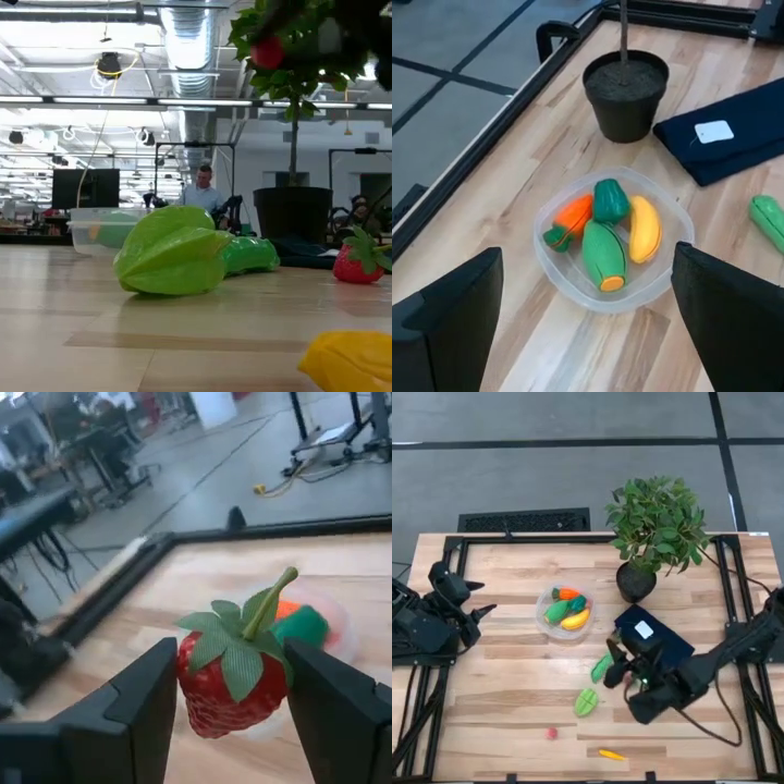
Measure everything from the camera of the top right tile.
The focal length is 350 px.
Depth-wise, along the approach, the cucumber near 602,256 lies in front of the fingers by 255 millimeters.
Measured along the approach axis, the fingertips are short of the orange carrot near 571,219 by 313 millimeters.
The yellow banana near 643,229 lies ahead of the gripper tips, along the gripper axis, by 289 millimeters.
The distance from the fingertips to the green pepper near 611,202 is 327 millimeters.
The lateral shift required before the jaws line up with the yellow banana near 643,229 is 99 millimeters right.
